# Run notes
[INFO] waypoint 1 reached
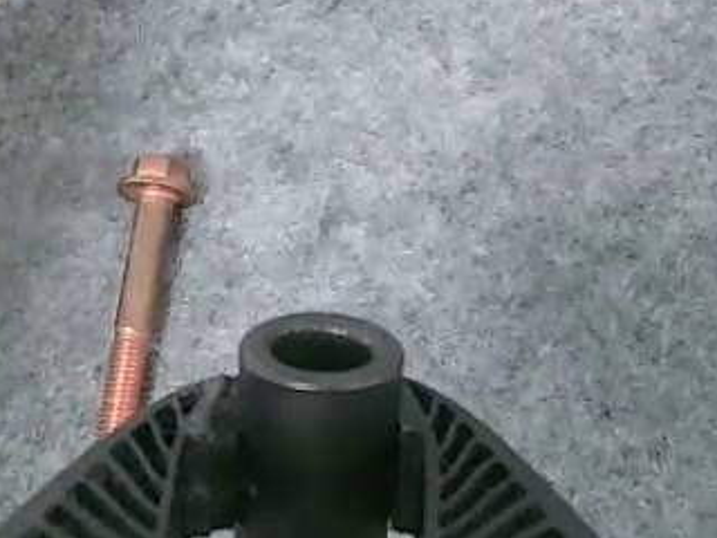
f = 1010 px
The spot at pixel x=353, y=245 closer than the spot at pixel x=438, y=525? nope
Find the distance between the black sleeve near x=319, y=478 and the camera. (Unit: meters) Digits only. 0.118
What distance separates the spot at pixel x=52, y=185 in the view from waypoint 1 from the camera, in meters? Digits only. 0.286
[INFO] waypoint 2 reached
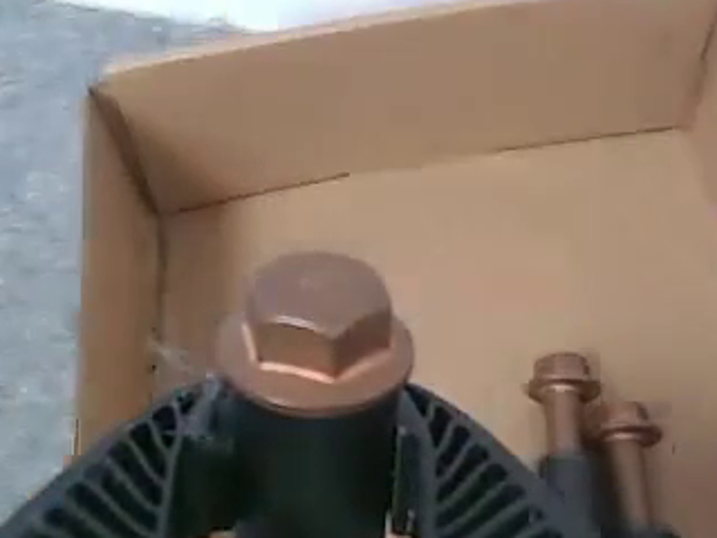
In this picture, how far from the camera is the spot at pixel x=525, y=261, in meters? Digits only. 0.328
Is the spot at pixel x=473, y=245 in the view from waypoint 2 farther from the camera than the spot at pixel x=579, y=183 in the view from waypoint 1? yep
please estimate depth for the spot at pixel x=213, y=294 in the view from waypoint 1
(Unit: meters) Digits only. 0.260
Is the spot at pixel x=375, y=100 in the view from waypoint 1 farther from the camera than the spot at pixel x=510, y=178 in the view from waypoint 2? nope
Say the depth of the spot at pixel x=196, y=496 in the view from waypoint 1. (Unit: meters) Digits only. 0.115
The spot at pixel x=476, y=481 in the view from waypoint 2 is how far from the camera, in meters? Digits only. 0.108
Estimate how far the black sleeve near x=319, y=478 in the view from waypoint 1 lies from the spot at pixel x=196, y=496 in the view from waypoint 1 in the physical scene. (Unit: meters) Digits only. 0.014
